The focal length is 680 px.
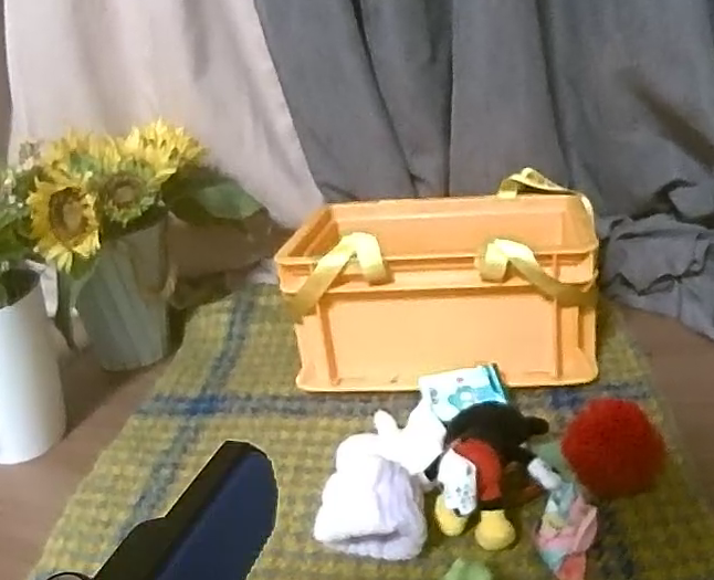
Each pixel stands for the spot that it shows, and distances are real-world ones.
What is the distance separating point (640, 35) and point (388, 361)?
1.349 ft

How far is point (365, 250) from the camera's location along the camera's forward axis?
59.7cm

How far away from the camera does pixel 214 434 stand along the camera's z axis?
629 mm

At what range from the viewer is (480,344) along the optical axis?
624 millimetres

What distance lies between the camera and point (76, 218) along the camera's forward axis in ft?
2.149

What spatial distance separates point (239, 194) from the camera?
0.831 m

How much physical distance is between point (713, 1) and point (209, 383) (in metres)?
0.651

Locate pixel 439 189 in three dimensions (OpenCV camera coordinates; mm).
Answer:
(97, -120, 808)

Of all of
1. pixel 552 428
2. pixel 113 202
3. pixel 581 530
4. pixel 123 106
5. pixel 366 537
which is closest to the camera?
pixel 581 530

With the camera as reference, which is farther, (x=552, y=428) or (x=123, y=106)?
(x=123, y=106)

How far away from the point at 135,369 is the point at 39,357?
17.3 centimetres

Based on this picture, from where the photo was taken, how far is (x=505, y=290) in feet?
1.953

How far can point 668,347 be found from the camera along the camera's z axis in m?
0.671

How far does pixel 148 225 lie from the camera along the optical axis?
2.437 feet

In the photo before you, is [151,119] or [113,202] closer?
[113,202]

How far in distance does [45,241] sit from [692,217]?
0.720 m

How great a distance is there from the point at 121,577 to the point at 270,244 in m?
0.862

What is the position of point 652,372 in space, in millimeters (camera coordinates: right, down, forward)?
(289, 86, 629)

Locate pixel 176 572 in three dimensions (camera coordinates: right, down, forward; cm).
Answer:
(-2.7, 3.8, 8.5)

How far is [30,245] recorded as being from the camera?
63.7cm

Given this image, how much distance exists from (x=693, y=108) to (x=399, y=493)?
47.6 cm

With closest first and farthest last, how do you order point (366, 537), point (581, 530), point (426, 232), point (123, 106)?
point (581, 530), point (366, 537), point (426, 232), point (123, 106)

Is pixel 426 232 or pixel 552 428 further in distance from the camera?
pixel 426 232
